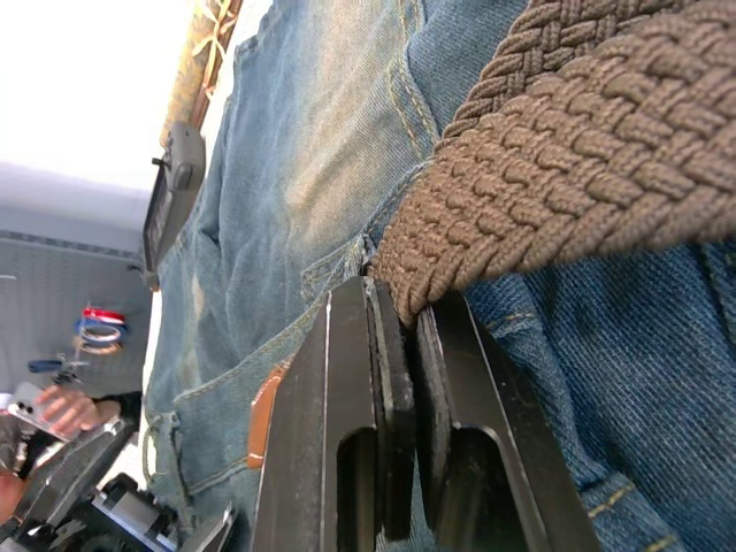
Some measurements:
Guess how far point x=562, y=174 is from the lens. -> 6.5 centimetres
If you stretched a string from the woven strap located at x=551, y=196 straight to point x=322, y=21, how long would it be? -> 22.8 centimetres
Using depth, how far is point x=476, y=258 from point x=361, y=163? -> 12.0 centimetres
Checking: how far is the woven strap located at x=551, y=196 from my camera right now? -> 6.5 centimetres
For this photo, is point x=293, y=220 or point x=361, y=163 closer to the camera? -> Point x=361, y=163
